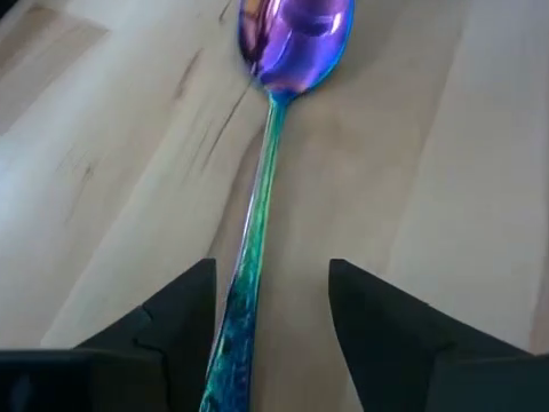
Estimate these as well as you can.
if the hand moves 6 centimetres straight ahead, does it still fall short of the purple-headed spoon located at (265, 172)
no

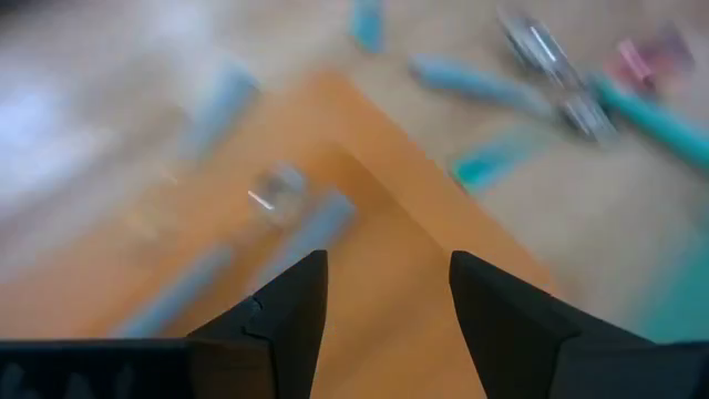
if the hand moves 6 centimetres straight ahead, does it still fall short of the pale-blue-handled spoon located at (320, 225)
yes

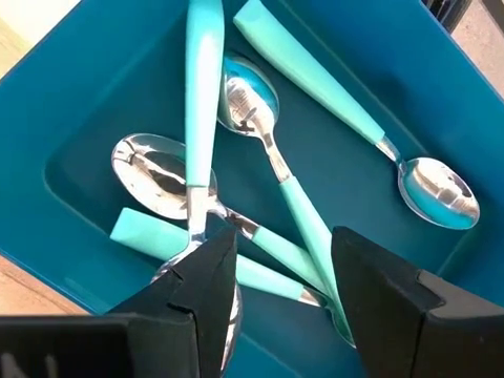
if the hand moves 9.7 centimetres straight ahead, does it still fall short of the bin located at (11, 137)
no

